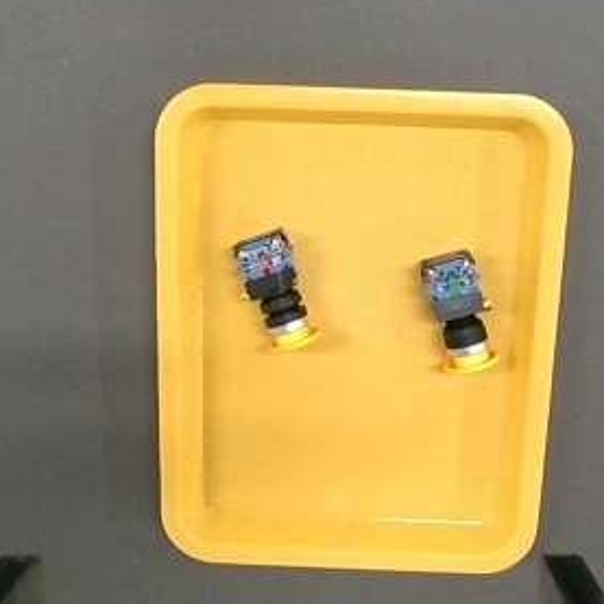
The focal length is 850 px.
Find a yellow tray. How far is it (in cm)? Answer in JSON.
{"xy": [336, 450], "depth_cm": 61.0}
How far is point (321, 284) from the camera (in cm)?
58.3
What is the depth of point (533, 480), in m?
0.579
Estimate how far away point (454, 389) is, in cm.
59.6
